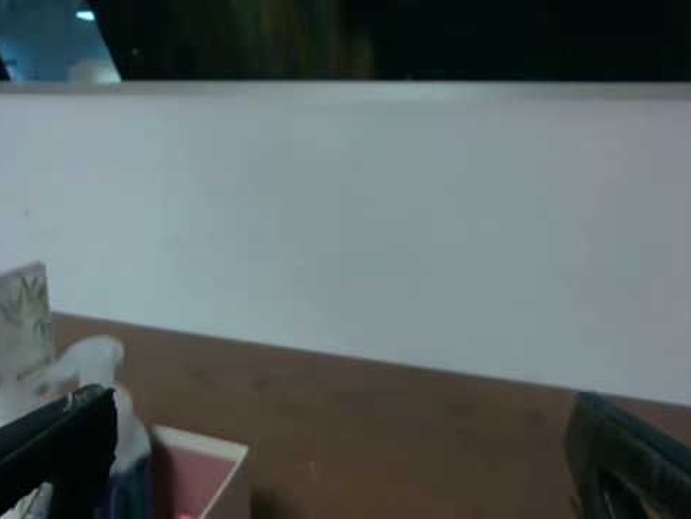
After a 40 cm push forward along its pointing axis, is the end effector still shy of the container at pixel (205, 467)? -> Nope
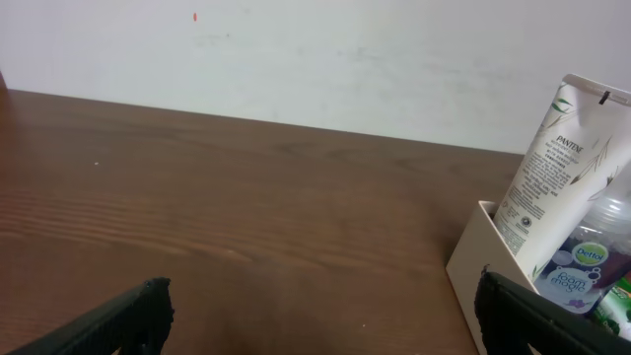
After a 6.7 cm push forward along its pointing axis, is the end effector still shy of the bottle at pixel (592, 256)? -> Yep
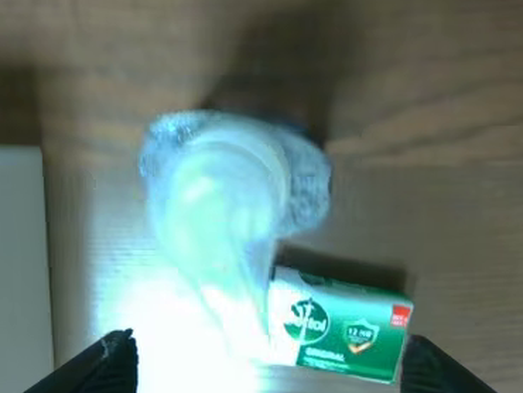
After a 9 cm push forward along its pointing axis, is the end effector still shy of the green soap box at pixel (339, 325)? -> Yep
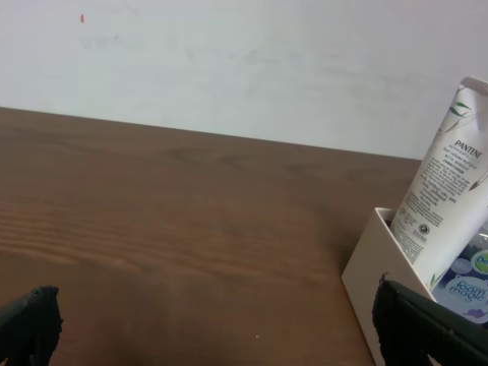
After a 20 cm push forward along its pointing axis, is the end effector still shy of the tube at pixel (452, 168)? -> Nope
